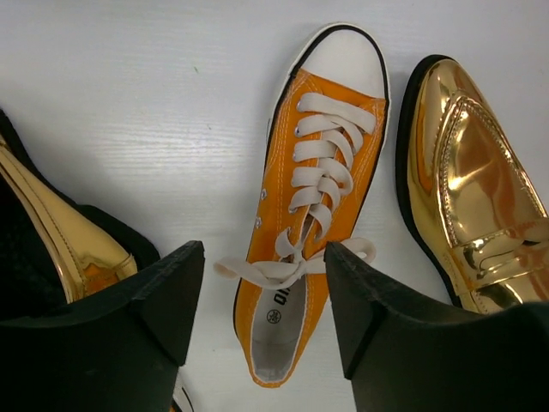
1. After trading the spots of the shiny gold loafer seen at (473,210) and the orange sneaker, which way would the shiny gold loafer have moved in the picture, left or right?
left
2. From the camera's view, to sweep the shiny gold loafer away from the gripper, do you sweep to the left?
no
